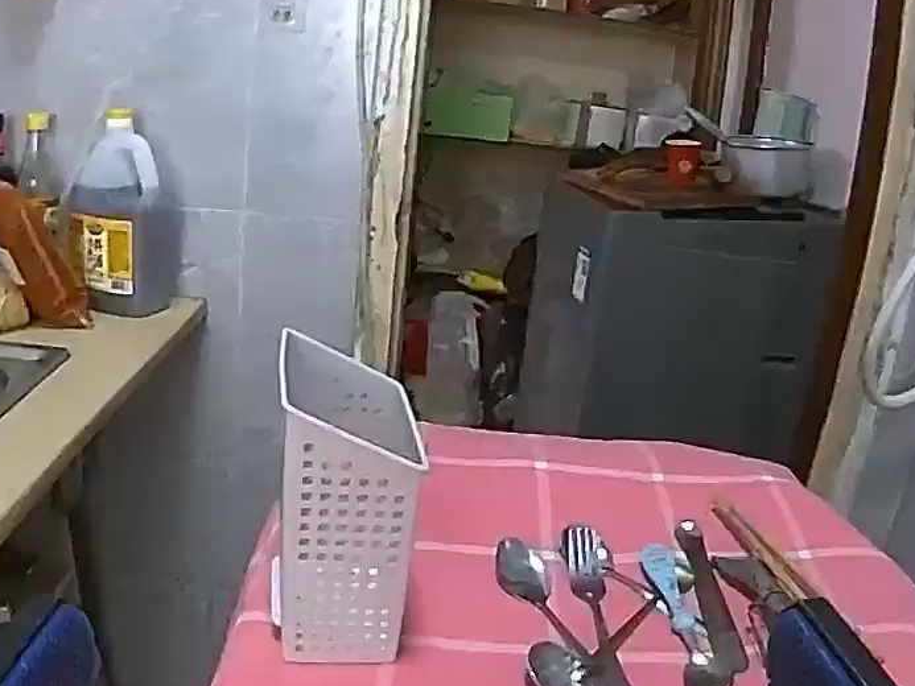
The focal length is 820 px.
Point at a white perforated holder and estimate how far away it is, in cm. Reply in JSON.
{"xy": [350, 509], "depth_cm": 41.9}
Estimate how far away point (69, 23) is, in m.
0.921
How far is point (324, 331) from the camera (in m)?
1.070
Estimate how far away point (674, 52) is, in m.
2.184
